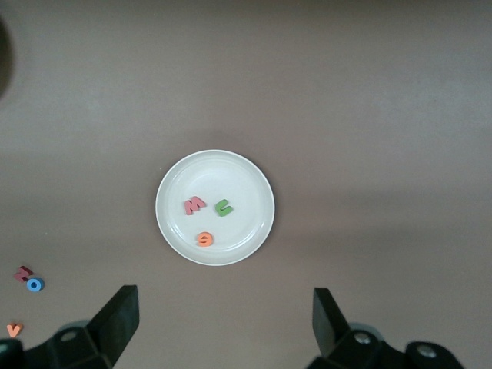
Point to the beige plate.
(247, 174)
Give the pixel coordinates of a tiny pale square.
no tiny pale square in this image
